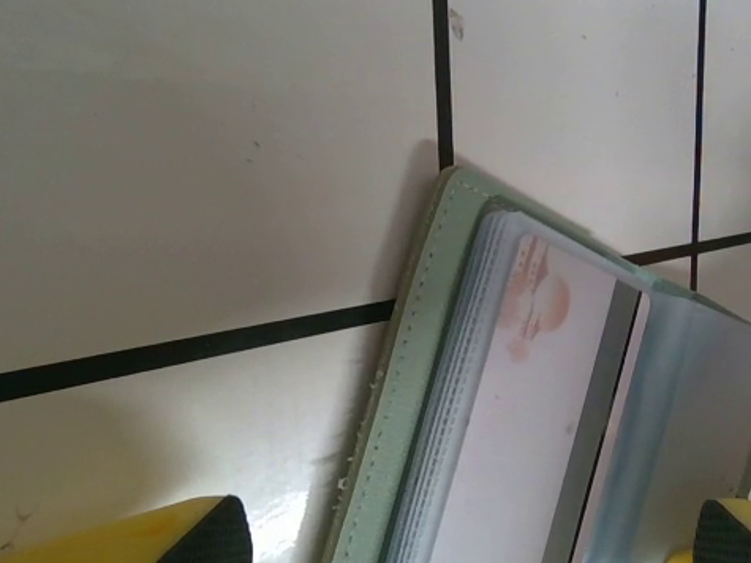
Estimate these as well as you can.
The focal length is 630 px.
With sorted(objs, key=lambda o: o.x), would the whitish card @ (514, 440) appear after or before a detection at the image's centre column?
[A] after [B] before
Answer:
[A]
To make the centring error on the whitish card @ (514, 440) worse, should the camera be rotated left or right?
[A] right [B] left
Answer:
[B]
